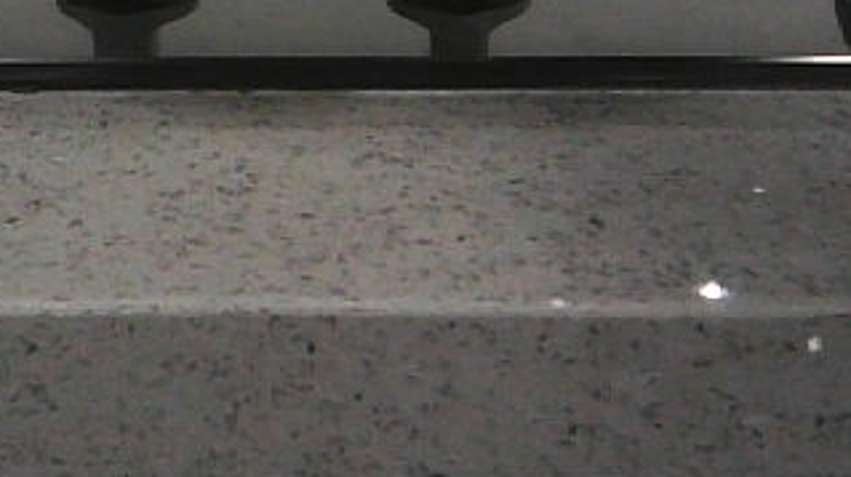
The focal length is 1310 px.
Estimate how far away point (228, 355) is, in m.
0.234
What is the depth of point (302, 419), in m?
0.239
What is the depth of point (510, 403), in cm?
23.8
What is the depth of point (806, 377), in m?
0.234
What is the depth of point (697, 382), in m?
0.235
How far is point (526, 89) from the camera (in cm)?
30.7
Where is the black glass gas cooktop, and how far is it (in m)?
(676, 3), 0.486 m
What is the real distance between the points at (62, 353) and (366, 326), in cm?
5.4
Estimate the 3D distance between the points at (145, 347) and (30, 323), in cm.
2.1
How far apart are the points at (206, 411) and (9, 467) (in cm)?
3.9
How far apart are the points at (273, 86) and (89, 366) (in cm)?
9.6
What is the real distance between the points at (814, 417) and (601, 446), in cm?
3.8
